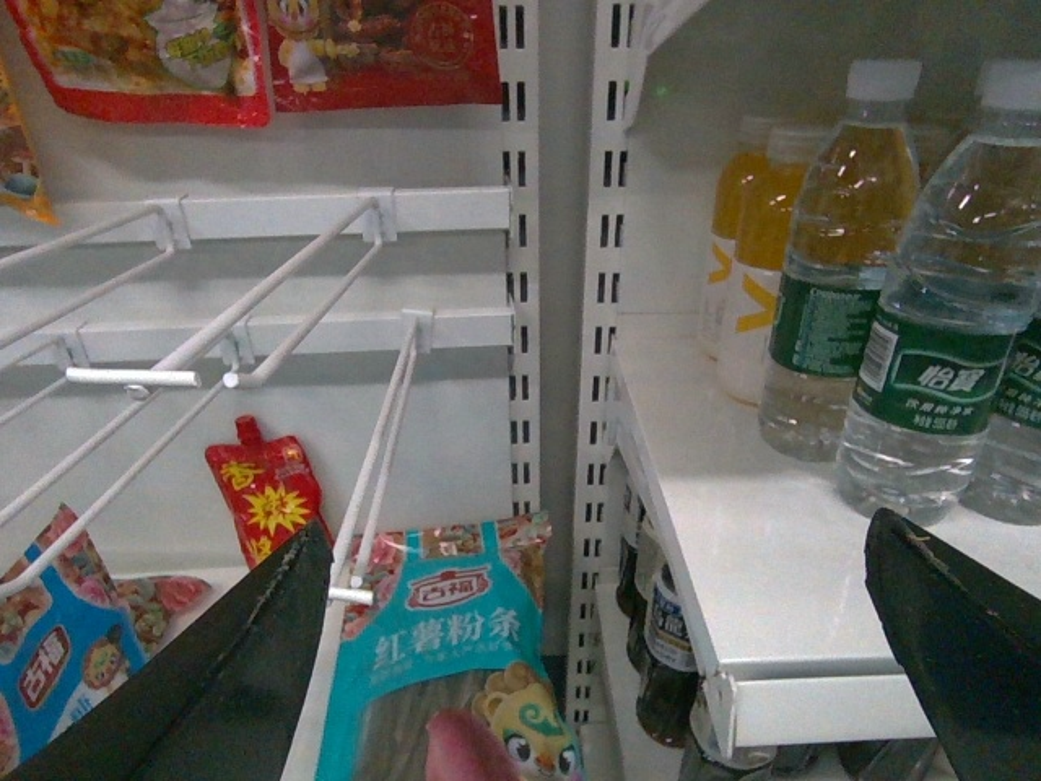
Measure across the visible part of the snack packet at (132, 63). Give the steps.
True size ≈ 13.8 cm
Edge pixels: (34, 63), (261, 63)
Size in pixels = 261 - 34 = 227 px
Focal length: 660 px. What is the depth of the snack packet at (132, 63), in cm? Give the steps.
Distance = focal length × true size / size in pixels = 660 × 13.8 / 227 = 40.1 cm
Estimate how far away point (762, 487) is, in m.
0.40
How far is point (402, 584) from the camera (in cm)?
62.4
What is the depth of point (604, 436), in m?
0.64
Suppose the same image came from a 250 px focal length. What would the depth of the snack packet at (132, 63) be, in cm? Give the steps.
Distance = focal length × true size / size in pixels = 250 × 13.8 / 227 = 15.2 cm
